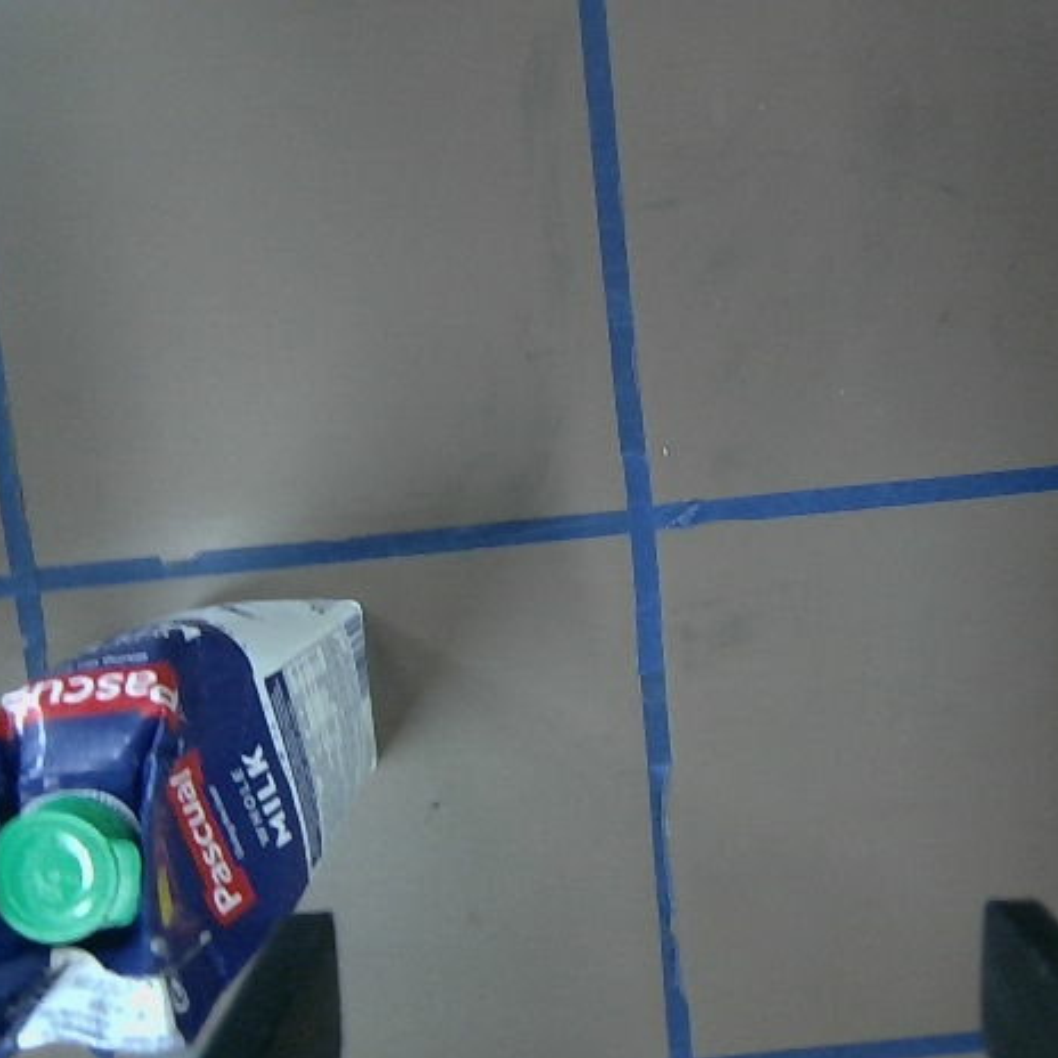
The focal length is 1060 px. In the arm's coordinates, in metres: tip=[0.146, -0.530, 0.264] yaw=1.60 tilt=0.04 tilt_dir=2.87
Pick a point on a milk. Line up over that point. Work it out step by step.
Milk: at (163, 824)
Spot straight below the gripper: (599, 644)
Error right in the picture ~ -0.107 m
Error up in the picture ~ -0.010 m
Picture right, in the arm's axes = (cos(yaw), sin(yaw)) = (cos(1.60), sin(1.60)) = (-0.029, 1.000)
Picture up, in the arm's axes = (-sin(yaw), cos(yaw)) = (-1.000, -0.029)
Move = error right * picture right + error up * picture up = -0.107 * (-0.029, 1.000) + (-0.010) * (-1.000, -0.029) = (0.013, -0.107) m
New position = tip + move = (0.146, -0.530) + (0.013, -0.107) = (0.159, -0.637) m
Length of the move = sqrt(0.013**2 + (-0.107)**2) = 0.108 m
Lined up before moving (within 0.02 m)? 0.108 >= 0.02, so no
